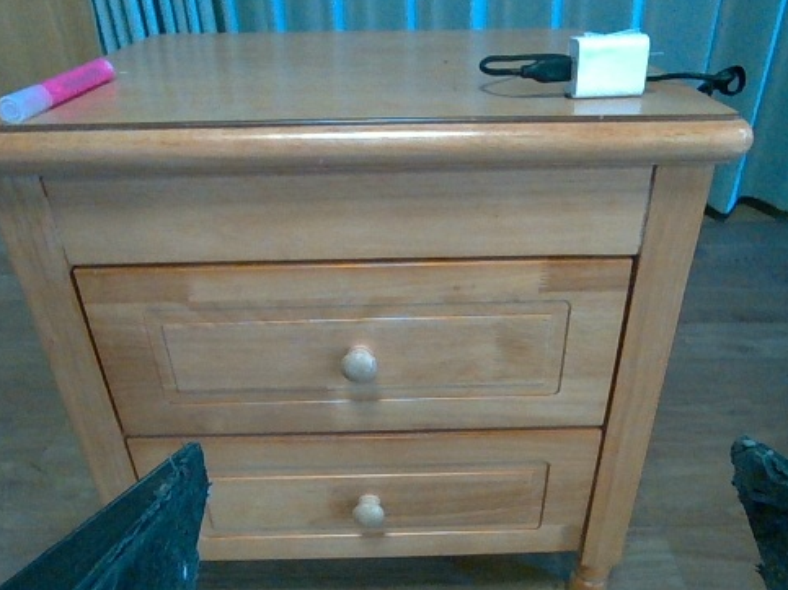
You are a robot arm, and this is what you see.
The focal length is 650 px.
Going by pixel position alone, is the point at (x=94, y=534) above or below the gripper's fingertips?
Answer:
below
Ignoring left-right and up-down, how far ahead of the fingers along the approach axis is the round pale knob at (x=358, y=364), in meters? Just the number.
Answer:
0.297
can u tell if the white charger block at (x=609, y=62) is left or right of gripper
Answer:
right
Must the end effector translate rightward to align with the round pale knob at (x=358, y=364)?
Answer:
no
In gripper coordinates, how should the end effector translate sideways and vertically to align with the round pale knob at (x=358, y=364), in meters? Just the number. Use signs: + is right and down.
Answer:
[-0.044, 0.186]
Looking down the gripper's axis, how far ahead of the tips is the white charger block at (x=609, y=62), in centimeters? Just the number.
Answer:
36.3
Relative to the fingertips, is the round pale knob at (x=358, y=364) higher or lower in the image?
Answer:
higher
